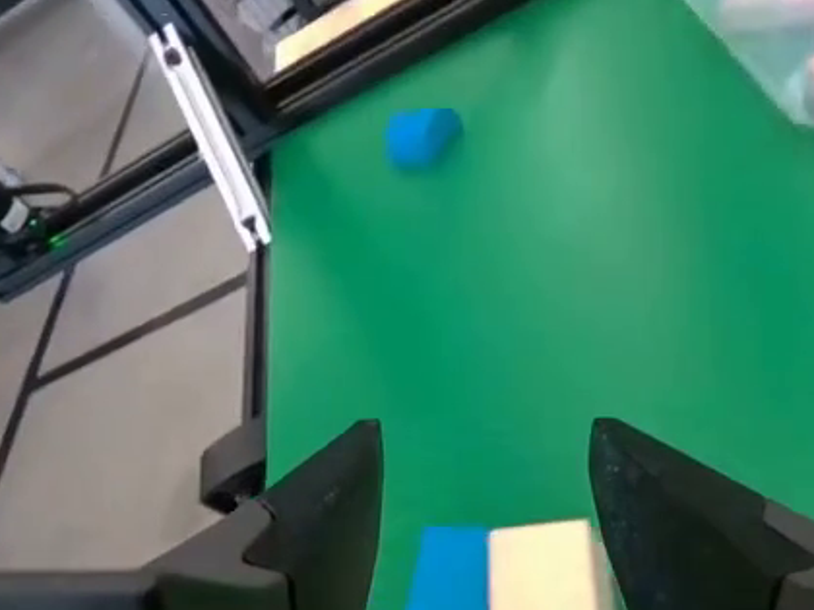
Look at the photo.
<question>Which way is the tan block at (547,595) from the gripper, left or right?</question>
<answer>Right</answer>
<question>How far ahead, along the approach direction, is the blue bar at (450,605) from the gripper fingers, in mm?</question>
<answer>53 millimetres</answer>
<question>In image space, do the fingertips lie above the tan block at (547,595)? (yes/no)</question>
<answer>Yes</answer>
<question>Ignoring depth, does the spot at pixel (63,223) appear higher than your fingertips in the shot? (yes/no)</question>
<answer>Yes</answer>
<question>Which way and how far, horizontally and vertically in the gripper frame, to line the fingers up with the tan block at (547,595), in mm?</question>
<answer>Right by 22 millimetres / down by 66 millimetres</answer>
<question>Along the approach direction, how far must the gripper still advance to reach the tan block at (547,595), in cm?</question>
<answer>3.5 centimetres</answer>
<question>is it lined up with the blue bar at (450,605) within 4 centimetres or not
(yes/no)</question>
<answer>No</answer>
